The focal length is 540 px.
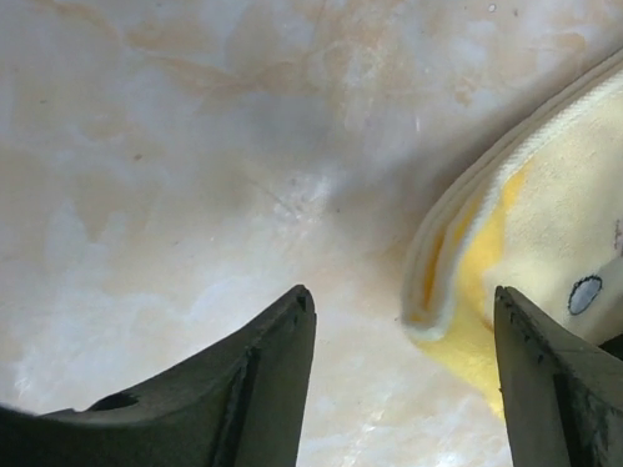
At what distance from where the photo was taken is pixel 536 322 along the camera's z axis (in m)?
0.108

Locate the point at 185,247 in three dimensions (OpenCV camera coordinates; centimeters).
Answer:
(-3.8, 0.4, 17.4)

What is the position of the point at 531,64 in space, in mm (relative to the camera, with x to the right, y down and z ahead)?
(75, -58, 175)

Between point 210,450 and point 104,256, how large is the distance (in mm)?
110

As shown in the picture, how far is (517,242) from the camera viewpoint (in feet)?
0.629

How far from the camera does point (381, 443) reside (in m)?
0.247

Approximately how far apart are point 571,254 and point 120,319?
16.5 cm

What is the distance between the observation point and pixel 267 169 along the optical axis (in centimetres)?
16.9

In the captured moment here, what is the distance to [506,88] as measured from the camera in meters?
0.178

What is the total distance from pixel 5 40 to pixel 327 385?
0.155m

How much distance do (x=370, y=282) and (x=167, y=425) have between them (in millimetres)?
144

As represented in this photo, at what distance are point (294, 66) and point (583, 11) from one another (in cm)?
10.3

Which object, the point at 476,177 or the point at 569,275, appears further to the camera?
the point at 569,275

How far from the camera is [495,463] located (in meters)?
0.287

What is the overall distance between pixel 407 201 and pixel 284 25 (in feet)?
0.237

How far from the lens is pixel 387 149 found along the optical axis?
0.176 meters

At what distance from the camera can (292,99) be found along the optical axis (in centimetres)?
16.0

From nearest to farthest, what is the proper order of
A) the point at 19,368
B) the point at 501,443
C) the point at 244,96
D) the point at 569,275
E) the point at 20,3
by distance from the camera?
the point at 20,3
the point at 244,96
the point at 19,368
the point at 569,275
the point at 501,443

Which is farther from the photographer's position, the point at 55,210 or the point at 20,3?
the point at 55,210

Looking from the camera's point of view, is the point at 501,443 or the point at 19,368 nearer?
the point at 19,368

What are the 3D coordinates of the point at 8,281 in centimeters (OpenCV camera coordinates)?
(-8.3, 1.3, 16.5)

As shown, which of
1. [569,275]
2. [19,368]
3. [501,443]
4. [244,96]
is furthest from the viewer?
[501,443]

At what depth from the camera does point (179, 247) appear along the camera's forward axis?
174mm
